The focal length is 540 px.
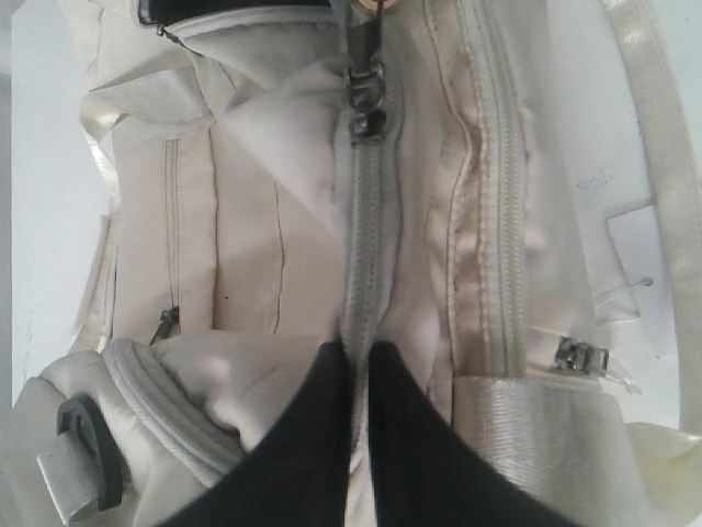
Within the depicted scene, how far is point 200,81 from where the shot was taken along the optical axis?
15.26 inches

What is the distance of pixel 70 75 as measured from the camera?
59.0 cm

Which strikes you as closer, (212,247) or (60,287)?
(212,247)

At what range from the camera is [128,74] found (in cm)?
40.6

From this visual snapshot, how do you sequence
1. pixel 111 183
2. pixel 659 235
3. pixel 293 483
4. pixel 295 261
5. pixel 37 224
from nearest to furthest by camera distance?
pixel 293 483 → pixel 659 235 → pixel 295 261 → pixel 111 183 → pixel 37 224

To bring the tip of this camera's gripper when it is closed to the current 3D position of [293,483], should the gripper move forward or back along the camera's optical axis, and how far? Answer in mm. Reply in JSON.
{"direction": "back", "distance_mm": 52}

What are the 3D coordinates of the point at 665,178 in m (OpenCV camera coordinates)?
(0.143, -0.028, 0.247)

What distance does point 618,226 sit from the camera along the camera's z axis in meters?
0.259

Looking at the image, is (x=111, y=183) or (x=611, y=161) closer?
(x=611, y=161)

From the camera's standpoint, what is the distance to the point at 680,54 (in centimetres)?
24.7

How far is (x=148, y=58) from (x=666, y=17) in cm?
32.8

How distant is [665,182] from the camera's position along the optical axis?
24.6 centimetres

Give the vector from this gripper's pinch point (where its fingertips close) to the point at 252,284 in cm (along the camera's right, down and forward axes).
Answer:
(-6.5, -0.2, 23.5)

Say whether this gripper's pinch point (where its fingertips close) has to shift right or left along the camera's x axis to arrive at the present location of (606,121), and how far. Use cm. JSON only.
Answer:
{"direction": "right", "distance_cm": 12.4}

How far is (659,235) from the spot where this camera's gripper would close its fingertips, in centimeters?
19.5

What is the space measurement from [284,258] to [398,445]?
0.886ft

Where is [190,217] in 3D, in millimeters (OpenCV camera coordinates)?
(-115, -16, 393)

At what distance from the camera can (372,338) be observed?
4.68 inches

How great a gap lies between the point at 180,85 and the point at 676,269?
32.9 cm

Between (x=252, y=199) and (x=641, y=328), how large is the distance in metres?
0.242

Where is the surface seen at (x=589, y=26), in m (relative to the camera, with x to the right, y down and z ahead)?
(0.121, -0.107, 0.275)

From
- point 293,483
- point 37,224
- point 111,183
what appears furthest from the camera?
point 37,224

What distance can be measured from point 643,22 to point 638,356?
6.20 inches

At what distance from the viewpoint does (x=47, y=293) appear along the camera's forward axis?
21.20 inches

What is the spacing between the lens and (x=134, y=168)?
430 millimetres

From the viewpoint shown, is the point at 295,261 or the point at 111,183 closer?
the point at 295,261

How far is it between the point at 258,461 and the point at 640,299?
23.1 cm
